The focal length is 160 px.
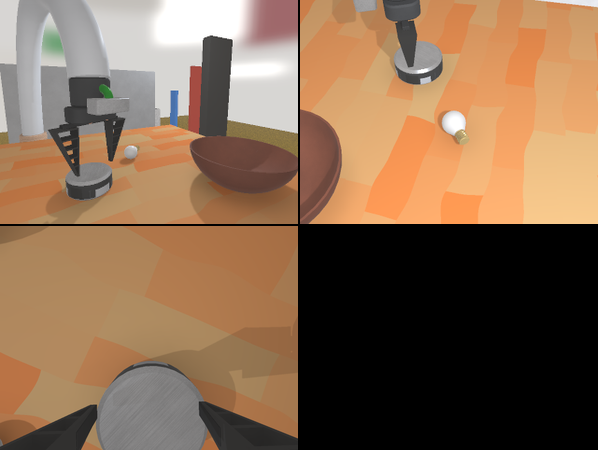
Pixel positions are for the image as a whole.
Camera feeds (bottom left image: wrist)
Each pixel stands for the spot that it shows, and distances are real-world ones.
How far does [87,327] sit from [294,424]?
0.712 ft

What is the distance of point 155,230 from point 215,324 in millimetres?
104

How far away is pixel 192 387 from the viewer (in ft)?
0.396

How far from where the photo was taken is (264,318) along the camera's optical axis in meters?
0.154

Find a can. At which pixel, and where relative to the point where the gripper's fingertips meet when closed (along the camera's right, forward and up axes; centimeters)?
(151,410), offset (0.2, 1.1, -0.5)

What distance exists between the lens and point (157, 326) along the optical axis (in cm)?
15.3

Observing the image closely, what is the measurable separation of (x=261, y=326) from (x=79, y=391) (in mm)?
182

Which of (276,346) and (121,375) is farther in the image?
(276,346)

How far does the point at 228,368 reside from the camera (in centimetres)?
15.4

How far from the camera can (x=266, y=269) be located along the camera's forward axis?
15.3cm

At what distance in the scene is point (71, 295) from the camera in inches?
6.00

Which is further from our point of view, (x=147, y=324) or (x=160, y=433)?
(x=147, y=324)

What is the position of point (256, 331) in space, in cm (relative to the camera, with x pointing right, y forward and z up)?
(10.1, 15.4, 0.6)

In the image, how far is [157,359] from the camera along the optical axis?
0.153 metres

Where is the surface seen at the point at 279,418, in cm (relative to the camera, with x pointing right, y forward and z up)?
(12.4, 15.5, -7.6)

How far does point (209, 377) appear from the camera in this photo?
0.505ft

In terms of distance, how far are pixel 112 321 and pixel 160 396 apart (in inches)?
3.13
